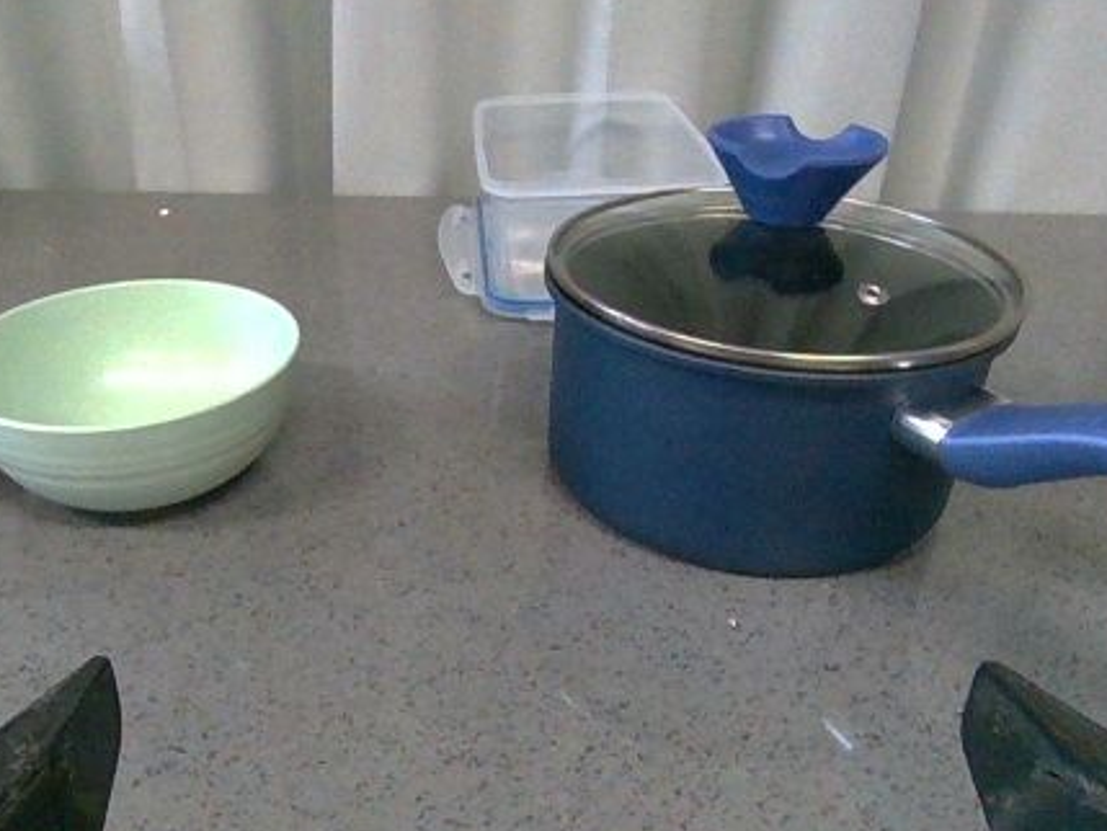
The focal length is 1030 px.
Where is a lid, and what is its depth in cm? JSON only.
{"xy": [932, 282], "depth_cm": 36.0}
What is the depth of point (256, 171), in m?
0.75
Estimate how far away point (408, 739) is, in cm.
29.9
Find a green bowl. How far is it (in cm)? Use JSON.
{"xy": [130, 393], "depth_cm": 45.4}
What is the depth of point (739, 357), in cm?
31.9
